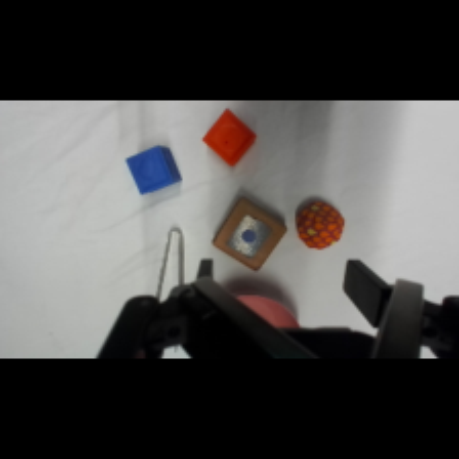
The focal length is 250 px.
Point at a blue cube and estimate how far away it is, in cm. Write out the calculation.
Position in the image: (154, 169)
Edge pixels: (146, 150), (160, 186)
Apparent size = sqrt((160 - 146)^2 + (186 - 150)^2) = 39 px
Real size: about 5.4 cm
Depth = focal length * real size / apparent size = 250 * 5.4 / 39 = 34.6 cm
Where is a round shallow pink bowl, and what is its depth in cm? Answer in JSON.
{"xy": [275, 314], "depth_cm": 44.5}
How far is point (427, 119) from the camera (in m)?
0.372
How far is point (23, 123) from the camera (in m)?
0.404
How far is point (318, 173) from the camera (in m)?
0.398
